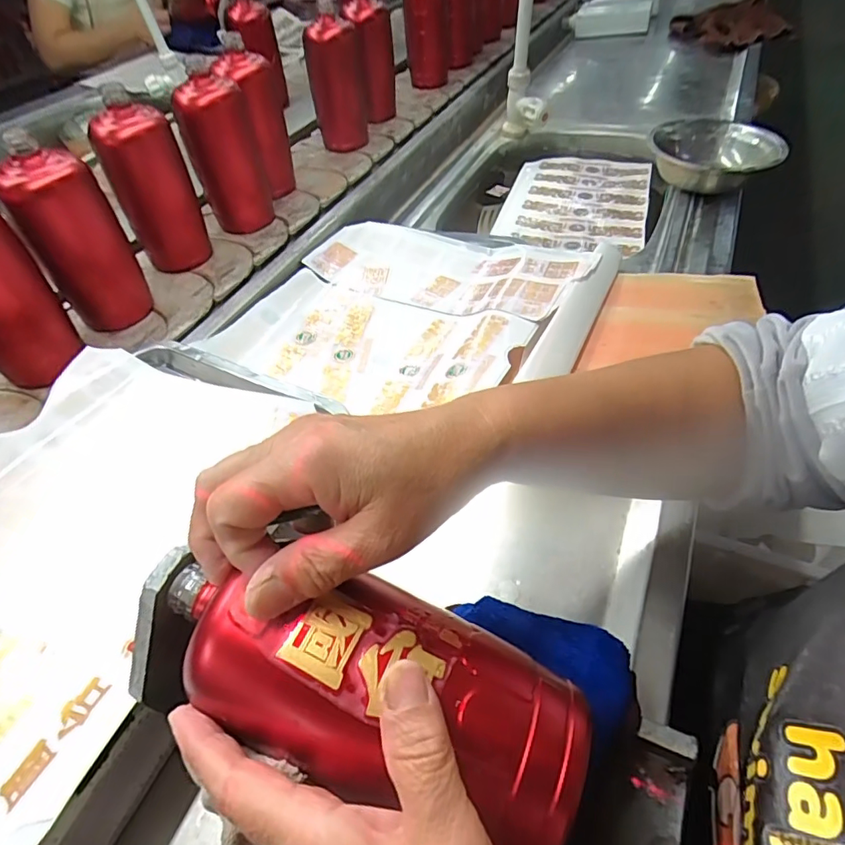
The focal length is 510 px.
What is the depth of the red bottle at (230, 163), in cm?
66.7
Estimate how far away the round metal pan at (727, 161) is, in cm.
71.8
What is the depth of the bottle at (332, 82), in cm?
86.3
